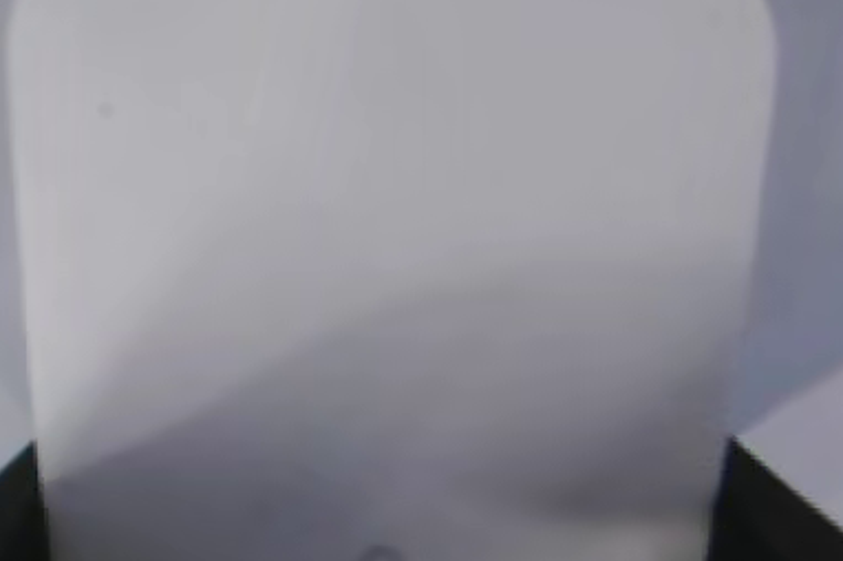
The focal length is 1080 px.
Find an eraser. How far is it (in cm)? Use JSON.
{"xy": [391, 255], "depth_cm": 8.9}
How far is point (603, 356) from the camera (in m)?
0.092
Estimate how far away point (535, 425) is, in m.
0.094
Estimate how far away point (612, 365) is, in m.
0.092
